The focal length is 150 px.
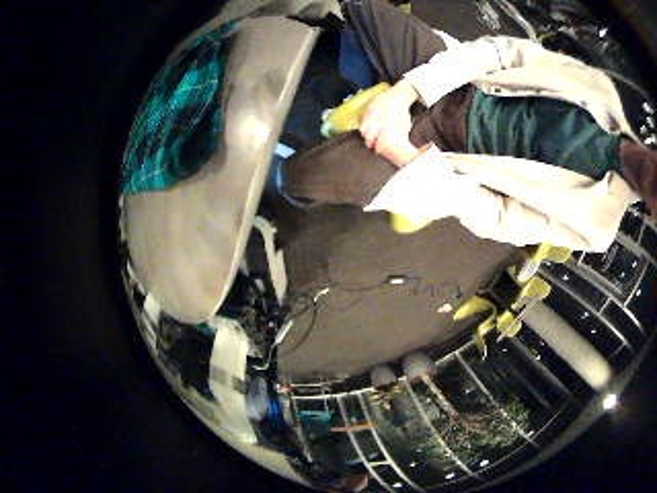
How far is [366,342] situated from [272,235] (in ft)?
5.637

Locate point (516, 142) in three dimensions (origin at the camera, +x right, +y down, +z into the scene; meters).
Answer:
(0.261, -0.159, 0.254)

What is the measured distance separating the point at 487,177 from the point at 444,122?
167 mm

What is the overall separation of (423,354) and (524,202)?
3.133 m

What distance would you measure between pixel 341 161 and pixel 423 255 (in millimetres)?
1119

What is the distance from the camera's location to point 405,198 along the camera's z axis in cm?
38.2

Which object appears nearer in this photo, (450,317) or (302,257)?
(302,257)

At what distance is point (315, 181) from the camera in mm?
339

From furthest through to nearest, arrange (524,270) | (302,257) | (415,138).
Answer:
(524,270) > (302,257) > (415,138)

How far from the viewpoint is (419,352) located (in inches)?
86.54

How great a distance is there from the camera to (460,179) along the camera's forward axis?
30.8 cm

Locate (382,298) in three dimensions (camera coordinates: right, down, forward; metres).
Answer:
(-0.105, 0.749, 1.309)

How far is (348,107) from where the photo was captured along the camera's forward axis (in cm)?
35.8

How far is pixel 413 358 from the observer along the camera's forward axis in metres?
2.062

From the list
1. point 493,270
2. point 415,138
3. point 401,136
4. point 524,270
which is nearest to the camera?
point 401,136

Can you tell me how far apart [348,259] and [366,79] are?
3.415 ft

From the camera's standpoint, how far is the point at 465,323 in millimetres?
2376

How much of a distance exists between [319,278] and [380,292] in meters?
0.544

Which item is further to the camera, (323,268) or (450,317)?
(450,317)

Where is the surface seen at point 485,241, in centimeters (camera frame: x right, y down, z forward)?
(102.3, 27.3, 156.7)

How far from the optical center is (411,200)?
1.252ft

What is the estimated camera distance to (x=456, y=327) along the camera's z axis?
2300 mm
